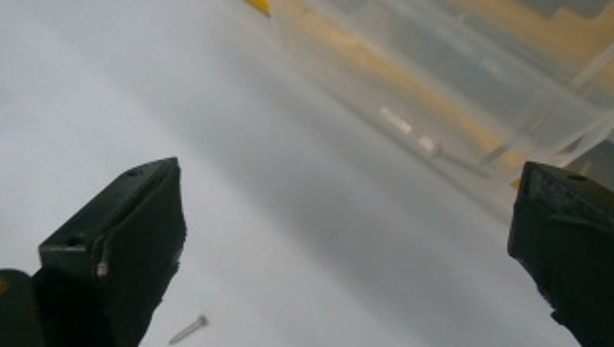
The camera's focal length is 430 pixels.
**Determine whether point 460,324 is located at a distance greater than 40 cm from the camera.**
no

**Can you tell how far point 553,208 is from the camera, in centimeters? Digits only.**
8.4

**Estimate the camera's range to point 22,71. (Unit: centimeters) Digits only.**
33.5

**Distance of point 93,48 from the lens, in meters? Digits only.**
0.341

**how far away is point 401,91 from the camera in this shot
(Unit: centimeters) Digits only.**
30.8

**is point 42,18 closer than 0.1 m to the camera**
no

